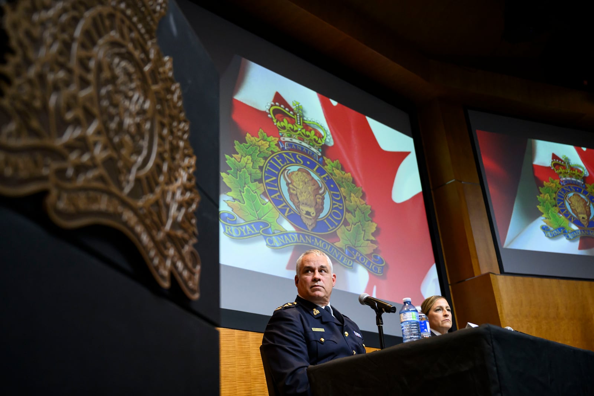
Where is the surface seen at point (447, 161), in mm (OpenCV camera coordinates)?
(1360, -332, 4637)

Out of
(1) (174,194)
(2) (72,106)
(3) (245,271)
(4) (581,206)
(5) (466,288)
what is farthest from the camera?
(4) (581,206)

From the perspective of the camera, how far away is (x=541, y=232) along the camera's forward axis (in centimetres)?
456

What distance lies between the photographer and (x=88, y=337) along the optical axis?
1.77ft

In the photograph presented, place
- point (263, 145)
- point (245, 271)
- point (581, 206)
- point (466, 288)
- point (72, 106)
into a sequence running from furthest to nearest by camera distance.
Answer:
1. point (581, 206)
2. point (466, 288)
3. point (263, 145)
4. point (245, 271)
5. point (72, 106)

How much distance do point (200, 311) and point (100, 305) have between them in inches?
11.5

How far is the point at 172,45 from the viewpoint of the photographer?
886mm

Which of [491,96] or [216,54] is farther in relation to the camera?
[491,96]

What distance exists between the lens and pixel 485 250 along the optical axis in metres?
4.27

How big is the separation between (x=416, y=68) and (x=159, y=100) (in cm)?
423

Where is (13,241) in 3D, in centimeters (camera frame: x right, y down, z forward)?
(-26, 4, 48)

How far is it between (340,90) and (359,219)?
1.15 meters

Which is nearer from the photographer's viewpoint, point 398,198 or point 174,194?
point 174,194

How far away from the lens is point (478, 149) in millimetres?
4816

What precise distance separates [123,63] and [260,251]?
231cm

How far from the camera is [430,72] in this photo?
481 centimetres

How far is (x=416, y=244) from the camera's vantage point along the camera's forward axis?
4164mm

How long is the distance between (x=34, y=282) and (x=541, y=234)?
4.74m

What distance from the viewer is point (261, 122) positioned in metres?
3.39

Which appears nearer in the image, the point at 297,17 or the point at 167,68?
the point at 167,68

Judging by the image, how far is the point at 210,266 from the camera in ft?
3.00

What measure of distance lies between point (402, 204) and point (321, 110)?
3.43ft

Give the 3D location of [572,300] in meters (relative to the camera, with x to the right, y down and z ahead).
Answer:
(2.23, 0.83, 4.16)
